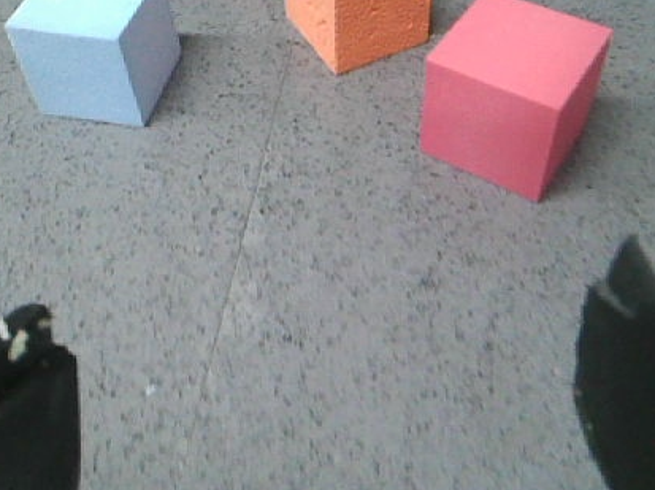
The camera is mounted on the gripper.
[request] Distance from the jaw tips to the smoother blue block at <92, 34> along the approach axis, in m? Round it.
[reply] 0.27 m
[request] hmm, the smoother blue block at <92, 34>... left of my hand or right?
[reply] left
